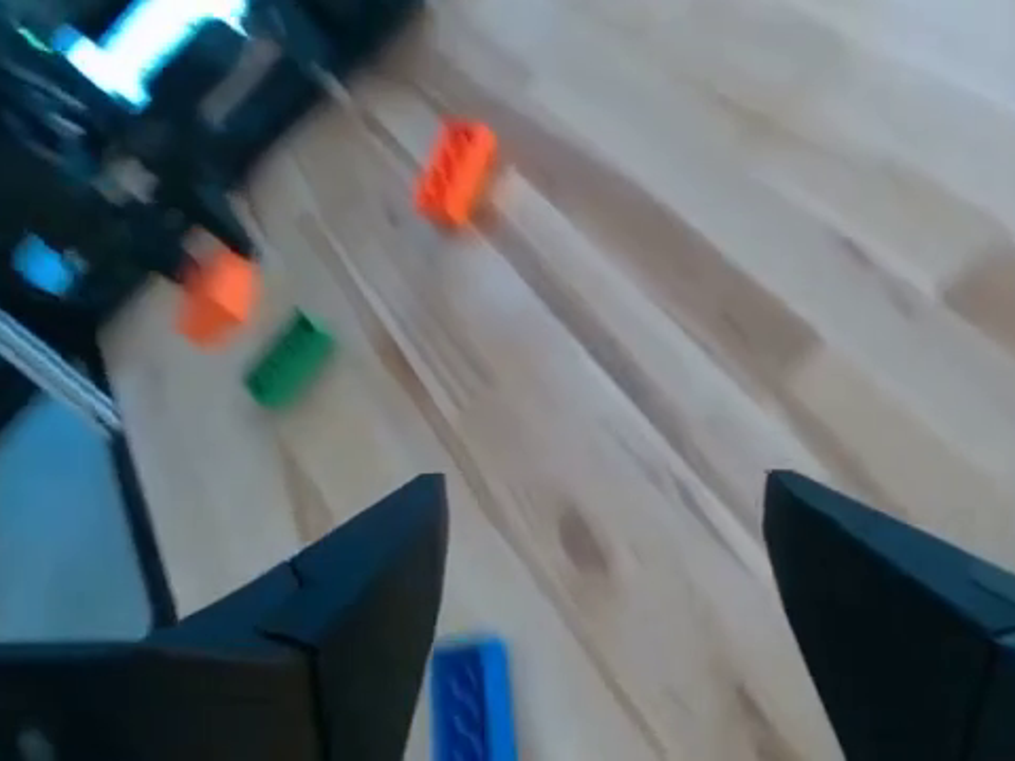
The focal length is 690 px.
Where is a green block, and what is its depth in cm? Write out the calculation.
Location: (284, 373)
Edges: (260, 402), (318, 329)
Size in the image = sqrt((318 - 260)^2 + (402 - 329)^2) = 93 px
Real size ≈ 6.2 cm
Distance = focal length * real size / size in the image = 690 * 6.2 / 93 = 46.0 cm
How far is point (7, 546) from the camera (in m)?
0.55
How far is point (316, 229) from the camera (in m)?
0.52
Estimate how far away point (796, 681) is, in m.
0.28
